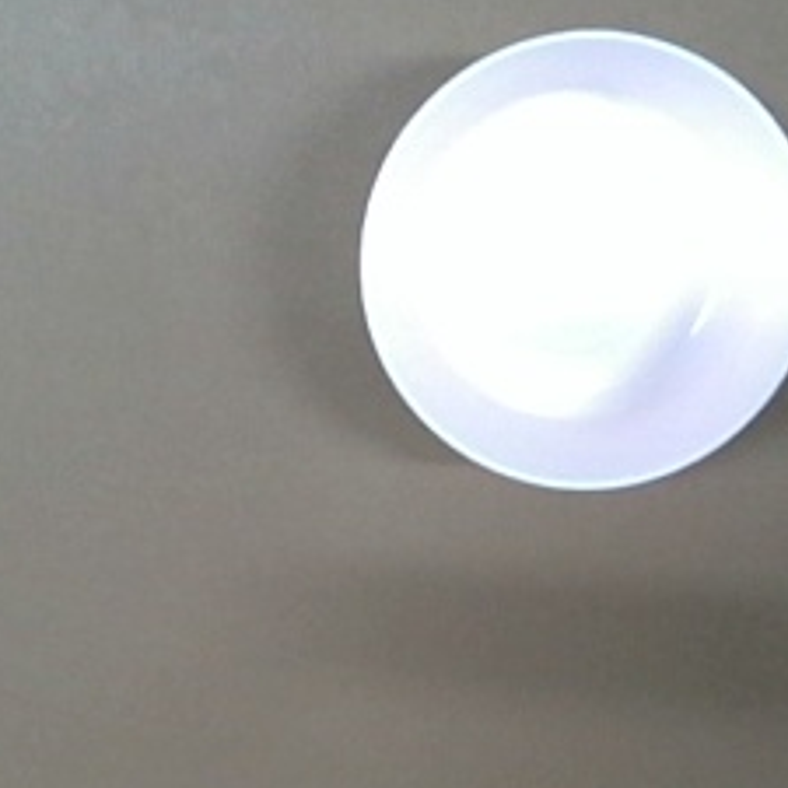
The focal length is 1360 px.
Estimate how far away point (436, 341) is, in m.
0.400
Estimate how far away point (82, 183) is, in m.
0.400
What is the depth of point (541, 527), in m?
0.414
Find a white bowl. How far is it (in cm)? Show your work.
Position in the image: (590, 239)
Opposite edges: (590, 33), (590, 488)
Apparent size = 488 - 33 = 455 px
Physical size ≈ 12.3 cm
Depth = focal length · physical size / apparent size = 1360 · 12.3 / 455 = 36.8 cm
